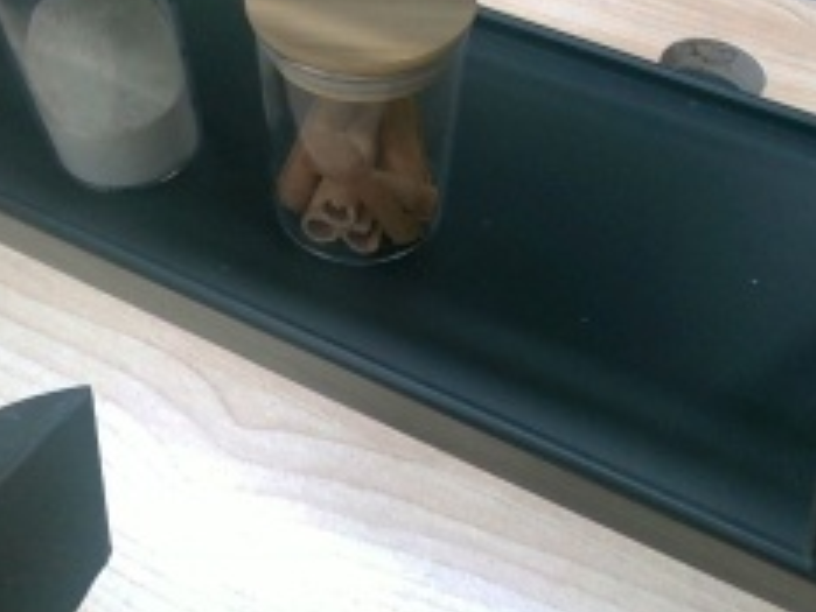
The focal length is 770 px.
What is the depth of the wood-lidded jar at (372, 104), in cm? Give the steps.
Physical size ≈ 5.7 cm
Edge pixels: (264, 104), (457, 104)
Size in pixels = 457 − 264 = 193 px
Distance from the camera = focal length × physical size ÷ size in pixels = 770 × 5.7 ÷ 193 = 22.7 cm
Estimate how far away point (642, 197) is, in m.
0.29
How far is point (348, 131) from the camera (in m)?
0.22
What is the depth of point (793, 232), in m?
0.28
